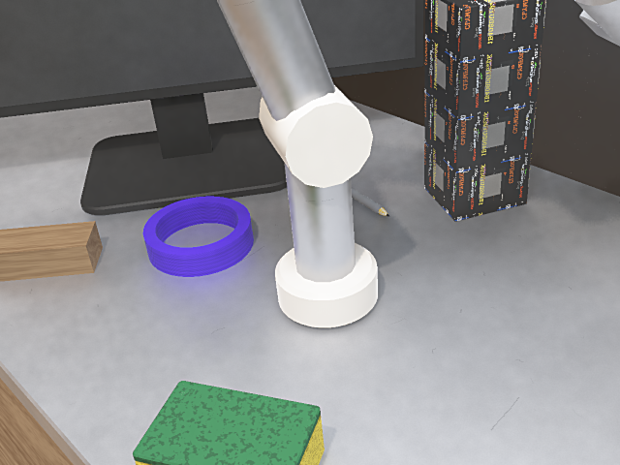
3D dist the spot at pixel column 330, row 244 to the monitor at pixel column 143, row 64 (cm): 32.6
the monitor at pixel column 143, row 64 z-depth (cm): 75.5
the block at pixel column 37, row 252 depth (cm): 65.5
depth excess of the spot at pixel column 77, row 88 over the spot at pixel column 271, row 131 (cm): 24.1
